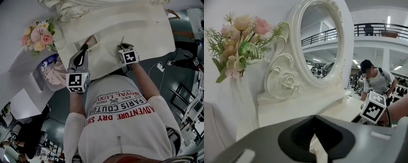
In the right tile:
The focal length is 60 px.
Q: Compare the depth of the spot at [282, 86] and the spot at [310, 122]; which is closer to the camera?
1) the spot at [282, 86]
2) the spot at [310, 122]
A: 2
Q: Of the spot at [296, 77] and the spot at [281, 56], which lies nearer to the camera?
1) the spot at [296, 77]
2) the spot at [281, 56]
A: 2
Q: Could you work out the distance between the spot at [280, 119] and the spot at [281, 56]?
1) 12.8 centimetres
2) 21.5 centimetres
3) 7.7 centimetres
4) 4.6 centimetres
A: 2
Q: Which sits in front relative to the camera, the spot at [322, 100] or the spot at [280, 119]?
1) the spot at [322, 100]
2) the spot at [280, 119]
A: 2
Q: How far does the spot at [361, 35] lie from the point of view of this shot?
1) 96.0 centimetres
2) 47.7 centimetres
3) 193.3 centimetres
A: 3
